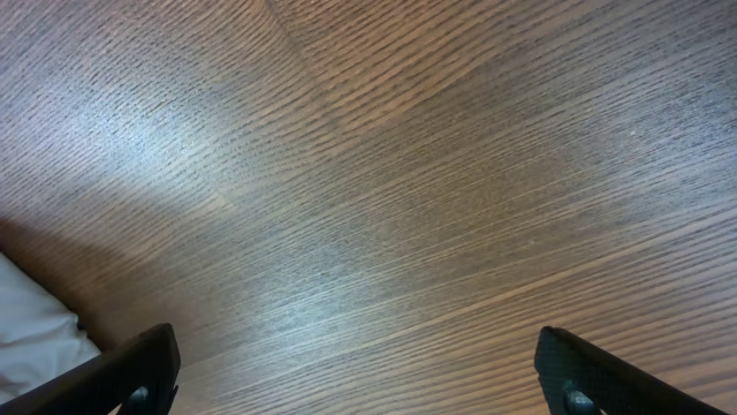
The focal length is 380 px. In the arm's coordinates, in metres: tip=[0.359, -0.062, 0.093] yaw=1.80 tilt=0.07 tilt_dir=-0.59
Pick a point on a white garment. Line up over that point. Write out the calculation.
White garment: pixel (47, 347)
Going straight down, the gripper lands at: (377, 181)
Error right in the picture ~ -0.228 m
Error up in the picture ~ -0.131 m
Picture right, in the arm's axes = (cos(yaw), sin(yaw)) = (cos(1.80), sin(1.80)) = (-0.227, 0.974)
Picture up, in the arm's axes = (-sin(yaw), cos(yaw)) = (-0.974, -0.227)
Move = error right * picture right + error up * picture up = -0.228 * (-0.227, 0.974) + (-0.131) * (-0.974, -0.227) = (0.179, -0.192) m
New position = tip + move = (0.359, -0.062) + (0.179, -0.192) = (0.538, -0.254) m
Length of the move = sqrt(0.179**2 + (-0.192)**2) = 0.262 m
Lined up to begin with (within 0.02 m)? 0.262 >= 0.02, so no
